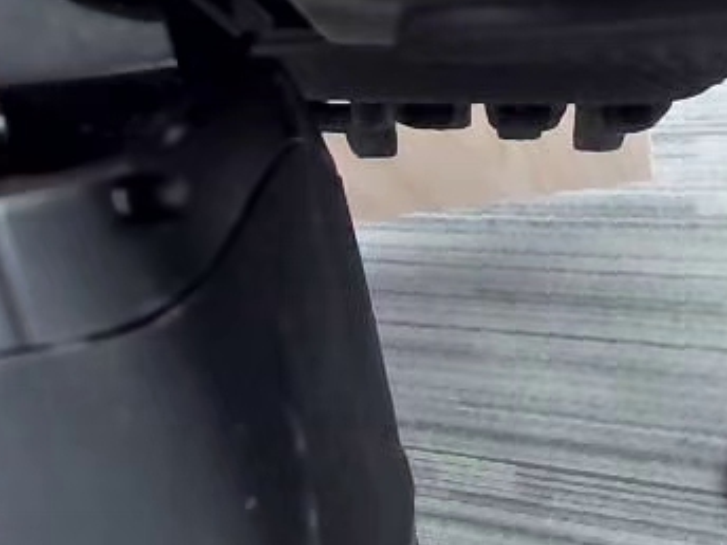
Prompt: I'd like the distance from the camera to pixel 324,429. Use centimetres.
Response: 6.6

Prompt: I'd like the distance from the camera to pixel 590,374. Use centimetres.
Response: 54.9

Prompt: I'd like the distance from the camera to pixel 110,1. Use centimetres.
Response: 5.4

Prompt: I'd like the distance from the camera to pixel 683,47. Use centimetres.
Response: 6.6

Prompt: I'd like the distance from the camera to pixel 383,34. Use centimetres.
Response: 6.3

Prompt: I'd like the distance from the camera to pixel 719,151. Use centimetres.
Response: 52.7

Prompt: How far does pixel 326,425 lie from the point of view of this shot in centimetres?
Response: 6.7

